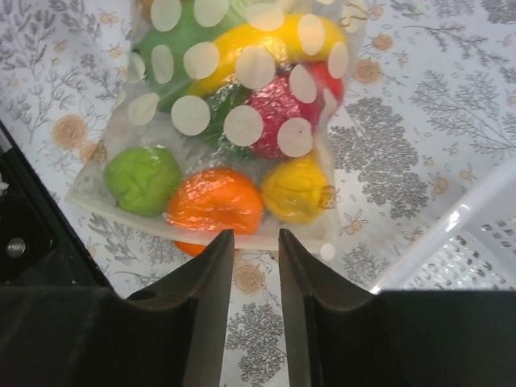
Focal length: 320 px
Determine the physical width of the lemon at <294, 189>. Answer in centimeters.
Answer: 5.7 centimeters
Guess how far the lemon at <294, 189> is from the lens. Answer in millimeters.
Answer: 262 millimeters
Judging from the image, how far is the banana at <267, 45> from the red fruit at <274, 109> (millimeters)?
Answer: 45 millimeters
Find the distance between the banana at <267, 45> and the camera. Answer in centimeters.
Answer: 22.7 centimeters
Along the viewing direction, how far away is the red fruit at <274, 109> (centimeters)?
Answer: 23.4 centimeters
